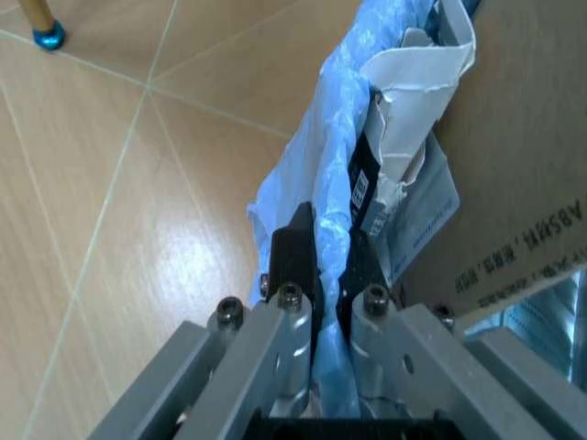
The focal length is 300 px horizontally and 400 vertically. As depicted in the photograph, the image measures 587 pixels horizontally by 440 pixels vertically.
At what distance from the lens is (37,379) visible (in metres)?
0.298

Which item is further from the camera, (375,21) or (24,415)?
(24,415)

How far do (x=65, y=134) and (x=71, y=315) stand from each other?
0.163m

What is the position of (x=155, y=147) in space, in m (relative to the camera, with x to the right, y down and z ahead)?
(-0.169, -0.068, 0.366)

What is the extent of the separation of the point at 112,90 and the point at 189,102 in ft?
0.313

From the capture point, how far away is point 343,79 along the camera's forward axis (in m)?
0.132

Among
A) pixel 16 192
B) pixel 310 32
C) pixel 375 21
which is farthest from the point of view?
pixel 310 32

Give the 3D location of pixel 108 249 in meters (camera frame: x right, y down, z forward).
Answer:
(-0.207, 0.025, 0.334)

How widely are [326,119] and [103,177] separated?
324 millimetres

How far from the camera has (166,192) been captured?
35.7cm

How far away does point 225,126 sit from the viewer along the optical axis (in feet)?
1.260

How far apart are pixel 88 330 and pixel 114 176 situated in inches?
5.22

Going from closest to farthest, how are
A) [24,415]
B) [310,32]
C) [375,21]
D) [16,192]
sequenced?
[375,21], [24,415], [16,192], [310,32]

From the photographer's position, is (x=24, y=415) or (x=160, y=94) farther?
(x=160, y=94)

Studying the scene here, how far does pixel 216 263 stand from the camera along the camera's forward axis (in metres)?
0.348

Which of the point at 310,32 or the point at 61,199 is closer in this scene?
the point at 61,199

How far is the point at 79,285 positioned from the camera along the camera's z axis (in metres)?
0.322

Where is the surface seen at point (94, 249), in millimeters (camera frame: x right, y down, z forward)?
(-222, 25, 332)

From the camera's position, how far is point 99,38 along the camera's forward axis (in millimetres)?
386

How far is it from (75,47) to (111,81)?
5.9 centimetres

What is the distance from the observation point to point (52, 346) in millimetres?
305

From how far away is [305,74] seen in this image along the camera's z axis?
415 mm

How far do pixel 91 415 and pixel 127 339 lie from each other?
0.208 ft
